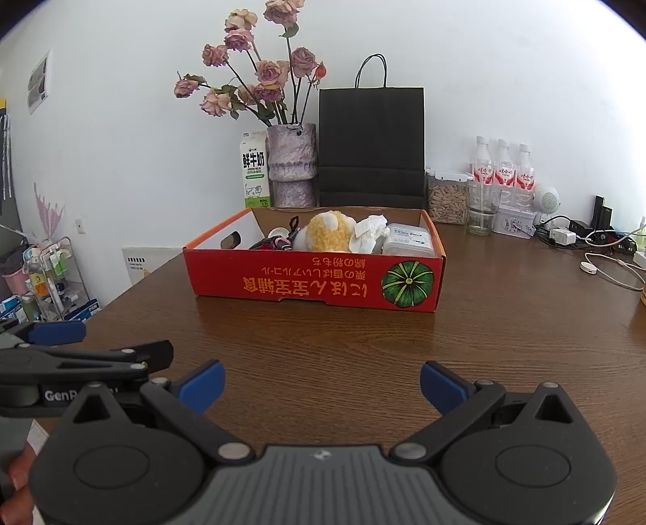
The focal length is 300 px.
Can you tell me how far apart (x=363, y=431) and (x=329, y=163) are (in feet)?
2.07

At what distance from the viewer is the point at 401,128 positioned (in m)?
0.60

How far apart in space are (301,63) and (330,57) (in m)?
0.19

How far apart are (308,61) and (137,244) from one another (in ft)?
3.44

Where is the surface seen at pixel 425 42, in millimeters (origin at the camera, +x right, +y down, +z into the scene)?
(264, -650, 547)

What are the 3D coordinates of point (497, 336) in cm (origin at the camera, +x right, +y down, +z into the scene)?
(19.6, 5.1, 29.7)

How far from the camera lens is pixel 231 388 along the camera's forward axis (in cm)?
25.3

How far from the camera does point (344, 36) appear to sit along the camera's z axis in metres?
0.59

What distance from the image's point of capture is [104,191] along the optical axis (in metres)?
1.05

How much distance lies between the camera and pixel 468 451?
0.05 m

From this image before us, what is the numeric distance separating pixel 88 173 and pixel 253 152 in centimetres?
101.0

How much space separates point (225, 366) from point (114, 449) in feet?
0.79

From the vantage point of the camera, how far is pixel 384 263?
1.057ft

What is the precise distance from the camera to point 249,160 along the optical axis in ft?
2.43

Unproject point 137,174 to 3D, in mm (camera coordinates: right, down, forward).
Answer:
(-744, -469, 968)

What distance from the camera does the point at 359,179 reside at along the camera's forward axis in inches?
26.83

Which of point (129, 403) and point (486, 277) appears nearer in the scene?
point (129, 403)

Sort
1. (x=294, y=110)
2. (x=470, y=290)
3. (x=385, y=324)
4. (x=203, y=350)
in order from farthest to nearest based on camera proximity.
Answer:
(x=294, y=110), (x=470, y=290), (x=385, y=324), (x=203, y=350)

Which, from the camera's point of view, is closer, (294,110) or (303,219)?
(303,219)

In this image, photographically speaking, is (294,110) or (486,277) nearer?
(486,277)

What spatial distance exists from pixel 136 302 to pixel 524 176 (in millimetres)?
892

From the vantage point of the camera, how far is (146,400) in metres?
0.07

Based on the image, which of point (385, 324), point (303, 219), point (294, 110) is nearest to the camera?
point (385, 324)
